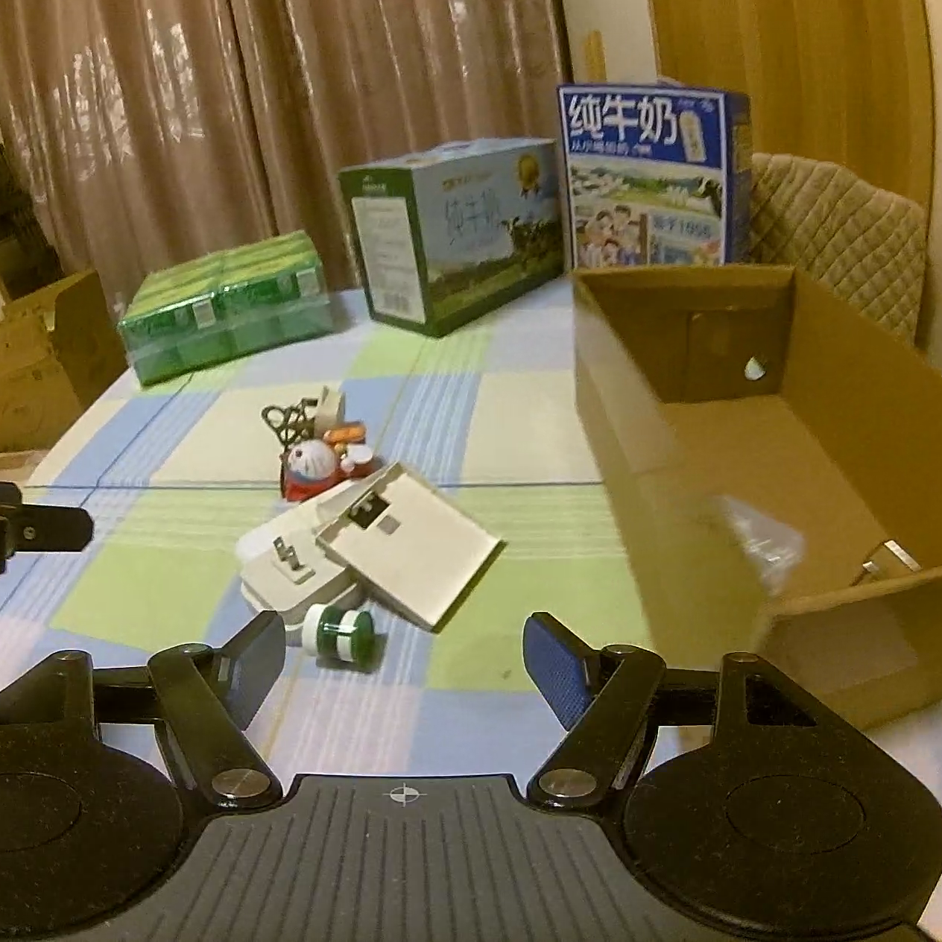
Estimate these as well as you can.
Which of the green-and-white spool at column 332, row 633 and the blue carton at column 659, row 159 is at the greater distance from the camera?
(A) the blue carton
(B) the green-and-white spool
(A)

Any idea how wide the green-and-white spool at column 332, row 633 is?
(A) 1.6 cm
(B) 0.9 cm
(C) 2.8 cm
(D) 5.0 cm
(C)

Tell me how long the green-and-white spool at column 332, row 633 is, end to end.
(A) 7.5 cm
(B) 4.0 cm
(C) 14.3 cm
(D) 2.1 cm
(B)

